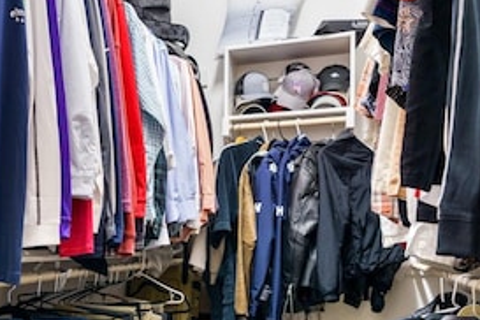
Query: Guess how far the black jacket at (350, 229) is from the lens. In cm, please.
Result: 301.7 cm
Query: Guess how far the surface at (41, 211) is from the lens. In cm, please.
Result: 157.8 cm
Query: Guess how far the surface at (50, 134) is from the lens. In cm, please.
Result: 157.4 cm
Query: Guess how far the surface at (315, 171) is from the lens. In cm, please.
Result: 307.2 cm
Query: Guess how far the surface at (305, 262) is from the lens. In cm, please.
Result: 303.9 cm
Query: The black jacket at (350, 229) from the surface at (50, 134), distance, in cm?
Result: 183.5 cm
